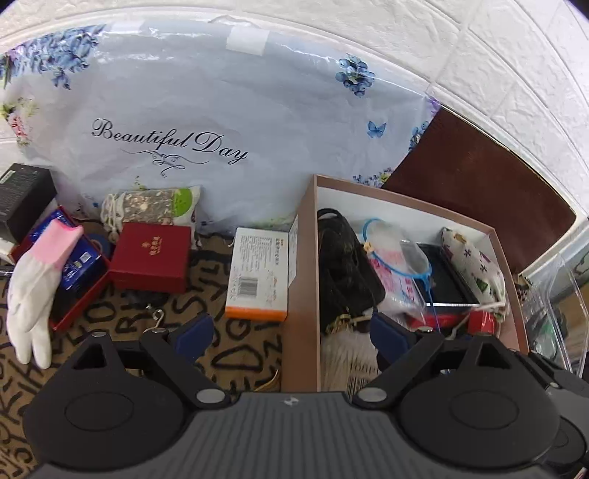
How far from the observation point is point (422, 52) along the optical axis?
0.188m

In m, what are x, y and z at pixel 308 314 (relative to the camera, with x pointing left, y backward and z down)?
(-0.015, -0.213, 0.051)

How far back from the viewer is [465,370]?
6.2 centimetres

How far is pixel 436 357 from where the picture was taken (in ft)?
0.260

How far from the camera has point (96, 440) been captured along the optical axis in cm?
3.6

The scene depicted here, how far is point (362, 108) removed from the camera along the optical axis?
21.5 centimetres

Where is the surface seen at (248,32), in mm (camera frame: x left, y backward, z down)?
(32, -161, -167)

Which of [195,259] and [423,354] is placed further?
[195,259]

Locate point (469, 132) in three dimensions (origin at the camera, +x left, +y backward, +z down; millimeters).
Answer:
(-192, -226, -125)

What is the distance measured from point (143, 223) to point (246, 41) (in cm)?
21.7

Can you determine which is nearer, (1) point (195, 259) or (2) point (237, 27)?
(2) point (237, 27)

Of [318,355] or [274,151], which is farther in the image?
[274,151]

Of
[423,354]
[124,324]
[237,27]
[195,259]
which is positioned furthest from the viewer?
[195,259]

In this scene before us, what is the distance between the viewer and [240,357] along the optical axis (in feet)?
0.885

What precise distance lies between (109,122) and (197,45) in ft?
0.394

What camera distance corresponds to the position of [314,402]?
57mm

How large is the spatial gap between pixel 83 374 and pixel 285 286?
0.831 feet

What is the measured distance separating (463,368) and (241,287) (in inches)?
9.94

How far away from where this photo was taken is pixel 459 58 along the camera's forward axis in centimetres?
18.5

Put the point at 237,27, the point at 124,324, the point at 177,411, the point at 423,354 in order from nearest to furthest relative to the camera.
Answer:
the point at 177,411
the point at 423,354
the point at 237,27
the point at 124,324

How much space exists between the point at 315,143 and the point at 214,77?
0.114m

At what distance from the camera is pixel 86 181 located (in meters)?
0.269

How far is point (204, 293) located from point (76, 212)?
0.251 meters
